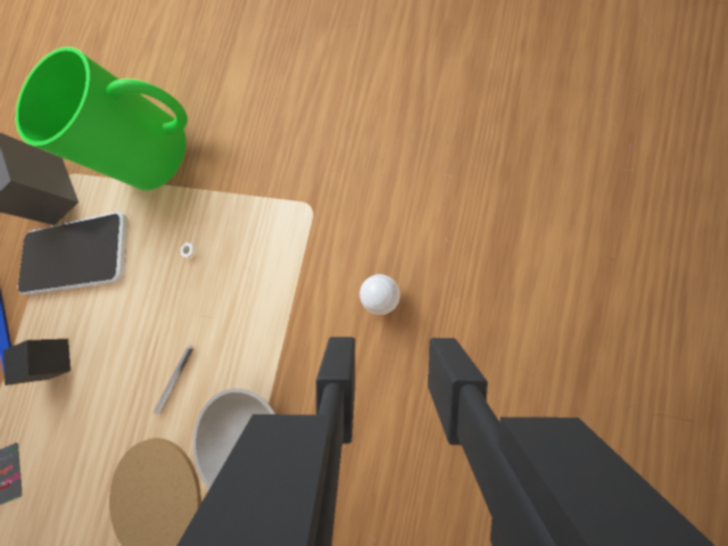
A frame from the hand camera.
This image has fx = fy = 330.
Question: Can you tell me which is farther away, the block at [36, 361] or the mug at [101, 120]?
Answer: block

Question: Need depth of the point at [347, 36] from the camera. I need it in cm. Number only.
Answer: 29.8

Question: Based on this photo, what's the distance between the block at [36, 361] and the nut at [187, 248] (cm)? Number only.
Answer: 18.1

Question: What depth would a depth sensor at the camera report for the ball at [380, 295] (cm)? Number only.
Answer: 22.4

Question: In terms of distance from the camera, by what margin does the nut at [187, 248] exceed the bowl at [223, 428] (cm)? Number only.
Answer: 4.3

